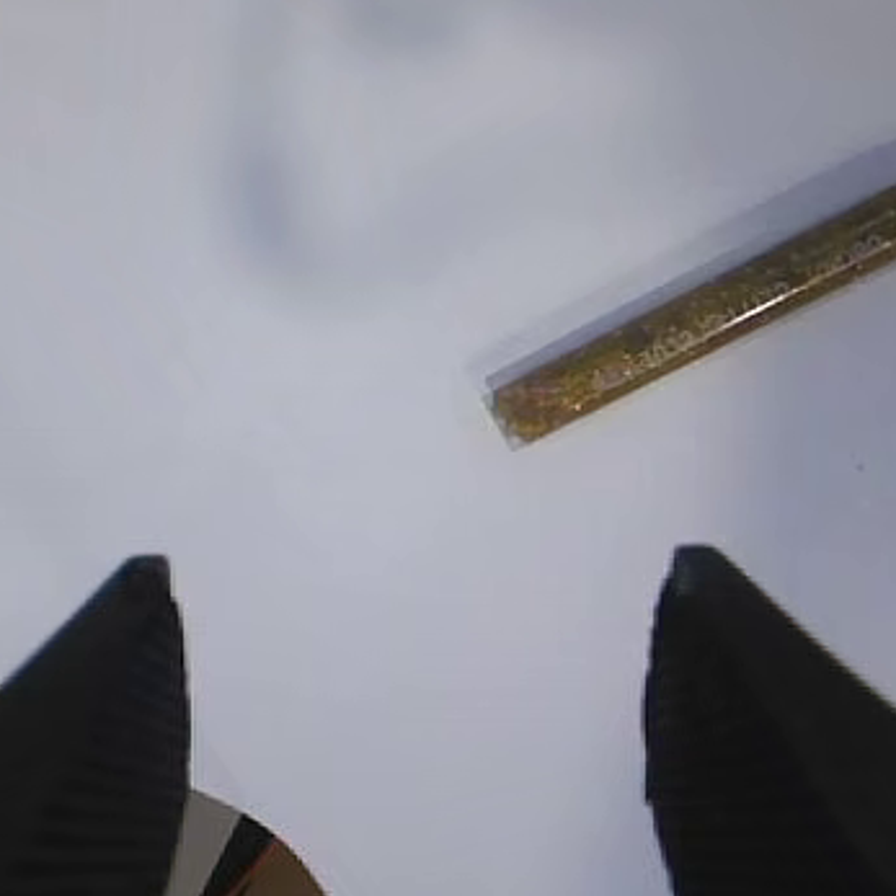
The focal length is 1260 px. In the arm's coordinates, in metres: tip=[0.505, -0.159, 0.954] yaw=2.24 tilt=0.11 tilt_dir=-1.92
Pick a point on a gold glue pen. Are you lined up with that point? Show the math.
Gold glue pen: pixel (778, 280)
Spot straight below the gripper: (437, 194)
Gap right in the image ≈ 0.072 m
Gap up in the image ≈ -0.015 m
Image right, in the arm's axes = (cos(yaw), sin(yaw)) = (cos(2.24), sin(2.24)) = (-0.620, 0.784)
Image up, in the arm's axes = (-sin(yaw), cos(yaw)) = (-0.784, -0.620)
Move = gap right × image right + gap up × image up = 0.072 × (-0.620, 0.784) + (-0.015) × (-0.784, -0.620) = (-0.033, 0.066) m
Goal = tip + move = (0.505, -0.159) + (-0.033, 0.066) = (0.472, -0.093) m
Distance to move = √((-0.033)² + 0.066²) = 0.074 m
Lined up (within 0.02 m)? 0.074 ≥ 0.02, so no
